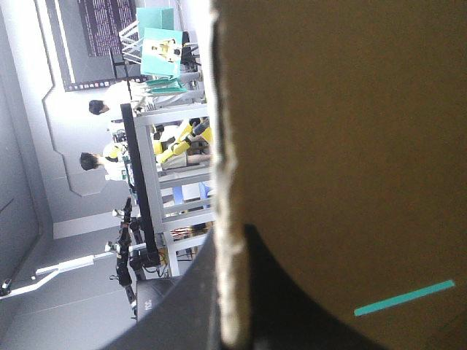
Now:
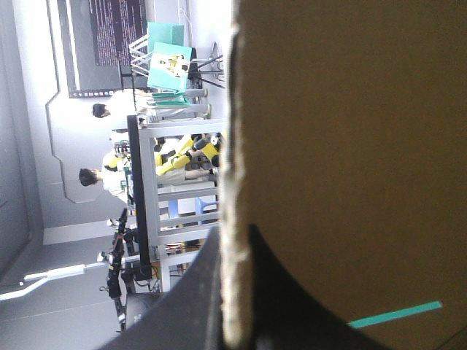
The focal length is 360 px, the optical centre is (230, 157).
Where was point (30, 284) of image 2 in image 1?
[42, 277]
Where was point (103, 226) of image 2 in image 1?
[109, 217]
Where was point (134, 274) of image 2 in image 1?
[142, 261]
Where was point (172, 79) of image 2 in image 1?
[165, 64]
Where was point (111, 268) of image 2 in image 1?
[119, 257]
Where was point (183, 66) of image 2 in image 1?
[175, 51]
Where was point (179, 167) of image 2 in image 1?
[180, 153]
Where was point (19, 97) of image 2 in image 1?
[15, 94]
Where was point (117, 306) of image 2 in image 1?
[128, 293]
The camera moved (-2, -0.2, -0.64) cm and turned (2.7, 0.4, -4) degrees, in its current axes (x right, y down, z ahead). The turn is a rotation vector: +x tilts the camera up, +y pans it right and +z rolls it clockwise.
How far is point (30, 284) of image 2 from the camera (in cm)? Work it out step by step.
Same point in image 1: (42, 277)
Lens distortion: small
Corrected for the turn = (42, 277) rotated by (-2.7, -0.4, 4) degrees = (27, 283)
Parallax in x = 27 - 30 = -3 px, too small to triangulate
Depth by eye ≈ 211.5 cm
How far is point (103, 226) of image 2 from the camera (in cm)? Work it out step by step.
Same point in image 1: (109, 217)
Lens distortion: small
Corrected for the turn = (109, 217) rotated by (-2.7, -0.4, 4) degrees = (101, 226)
Parallax in x = 101 - 103 = -2 px, too small to triangulate
Depth by eye ≈ 514.4 cm
